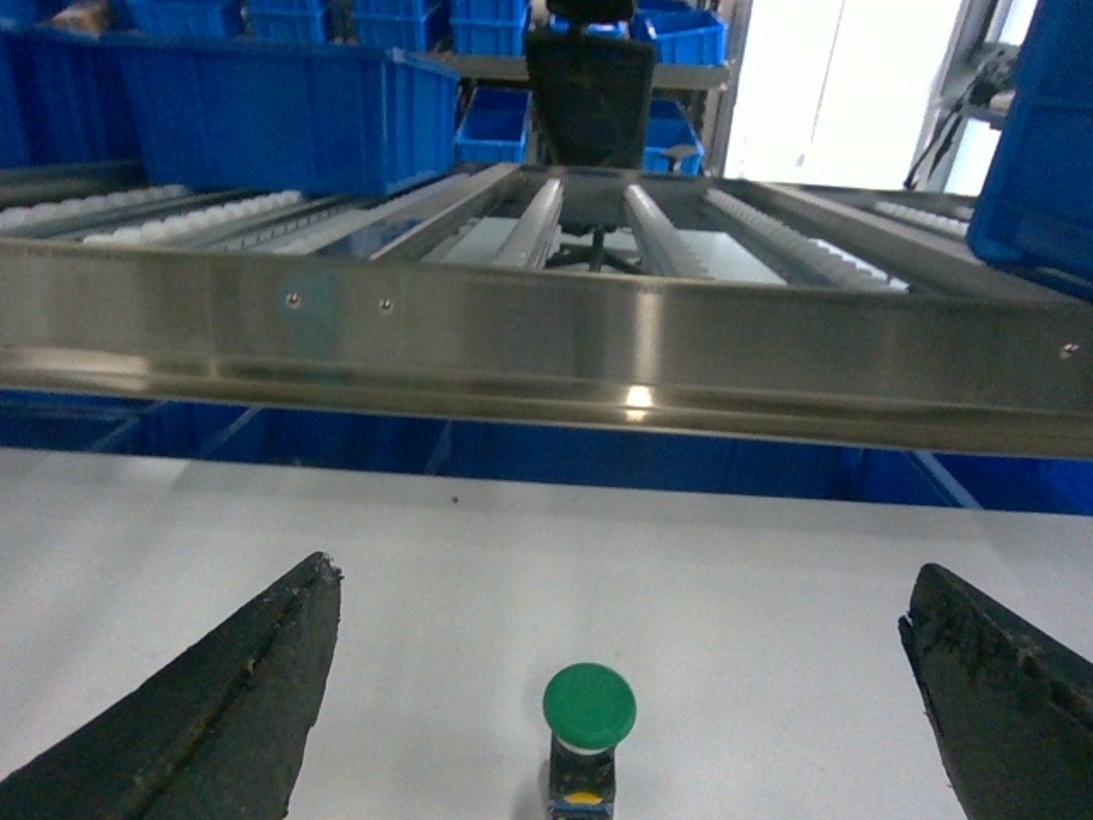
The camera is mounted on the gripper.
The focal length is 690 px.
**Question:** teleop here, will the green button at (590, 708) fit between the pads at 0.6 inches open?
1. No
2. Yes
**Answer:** 1

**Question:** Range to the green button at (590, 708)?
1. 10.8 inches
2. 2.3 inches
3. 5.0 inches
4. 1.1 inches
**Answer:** 1

